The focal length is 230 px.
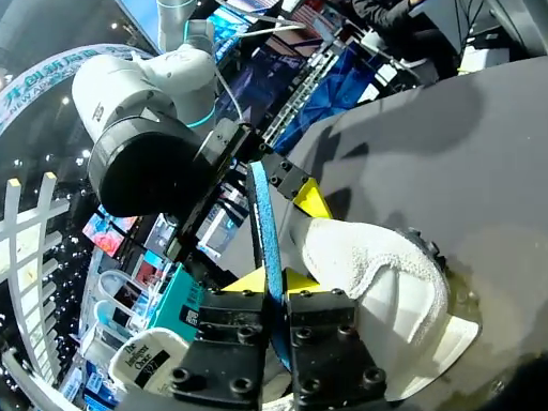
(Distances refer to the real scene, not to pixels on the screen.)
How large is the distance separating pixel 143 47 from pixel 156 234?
440.9cm

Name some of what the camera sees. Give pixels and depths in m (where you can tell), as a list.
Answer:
- shoe (384, 275): 0.086 m
- insole (267, 234)

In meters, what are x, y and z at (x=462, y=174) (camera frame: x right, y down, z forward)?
(0.170, -0.024, 0.150)

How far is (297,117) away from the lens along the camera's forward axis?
7.375 ft

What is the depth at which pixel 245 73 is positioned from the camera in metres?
2.177

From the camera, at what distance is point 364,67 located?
6.601 ft

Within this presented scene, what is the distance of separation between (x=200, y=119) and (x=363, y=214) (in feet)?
0.888

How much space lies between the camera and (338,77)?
210.3cm

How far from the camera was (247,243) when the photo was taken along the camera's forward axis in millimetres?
680

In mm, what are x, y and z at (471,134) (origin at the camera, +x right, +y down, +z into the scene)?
(197, -67, 153)

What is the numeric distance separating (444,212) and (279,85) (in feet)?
8.047

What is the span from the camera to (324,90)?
216.3 centimetres

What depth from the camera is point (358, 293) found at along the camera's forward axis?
3.42 inches

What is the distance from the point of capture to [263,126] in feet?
7.633

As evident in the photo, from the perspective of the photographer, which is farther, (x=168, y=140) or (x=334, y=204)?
(x=334, y=204)

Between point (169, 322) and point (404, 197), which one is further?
point (169, 322)

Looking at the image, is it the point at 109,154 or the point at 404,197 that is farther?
the point at 404,197

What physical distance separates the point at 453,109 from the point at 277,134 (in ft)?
7.136
